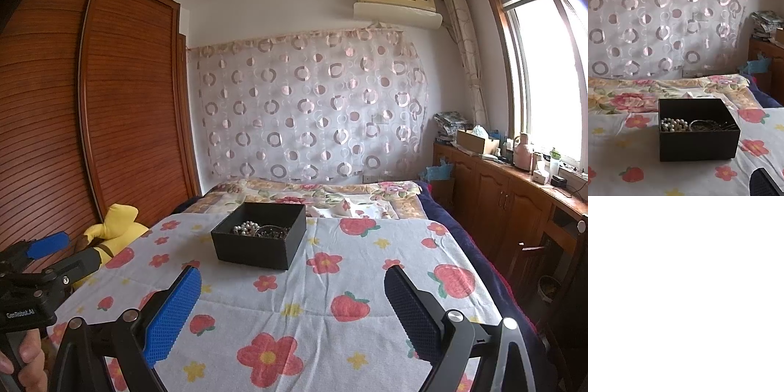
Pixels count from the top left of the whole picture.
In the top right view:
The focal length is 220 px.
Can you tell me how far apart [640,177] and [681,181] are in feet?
0.197

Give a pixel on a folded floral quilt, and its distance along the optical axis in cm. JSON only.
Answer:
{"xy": [639, 91], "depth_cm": 133.5}

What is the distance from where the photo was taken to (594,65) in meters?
2.026

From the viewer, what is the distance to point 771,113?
1.753ft

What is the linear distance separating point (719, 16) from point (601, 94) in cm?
147.8

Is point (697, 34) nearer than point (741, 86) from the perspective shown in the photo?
No

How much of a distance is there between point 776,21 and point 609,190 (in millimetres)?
2277

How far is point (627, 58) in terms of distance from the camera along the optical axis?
6.861 ft

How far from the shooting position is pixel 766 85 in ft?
6.637

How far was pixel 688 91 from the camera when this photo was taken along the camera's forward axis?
128.9 centimetres

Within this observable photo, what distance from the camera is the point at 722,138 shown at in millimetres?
340

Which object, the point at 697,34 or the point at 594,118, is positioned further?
the point at 697,34

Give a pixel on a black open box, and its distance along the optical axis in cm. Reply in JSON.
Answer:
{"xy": [699, 136], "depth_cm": 33.2}

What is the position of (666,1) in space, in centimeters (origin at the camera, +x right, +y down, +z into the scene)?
(-16.3, -91.3, 198.2)

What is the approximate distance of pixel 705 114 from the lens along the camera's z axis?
1.489 ft

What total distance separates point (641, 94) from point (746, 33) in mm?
1522

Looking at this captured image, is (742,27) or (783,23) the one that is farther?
(742,27)

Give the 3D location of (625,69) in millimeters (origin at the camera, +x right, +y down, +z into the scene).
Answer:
(-589, -280, 2129)

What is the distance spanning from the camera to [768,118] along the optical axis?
50.8cm
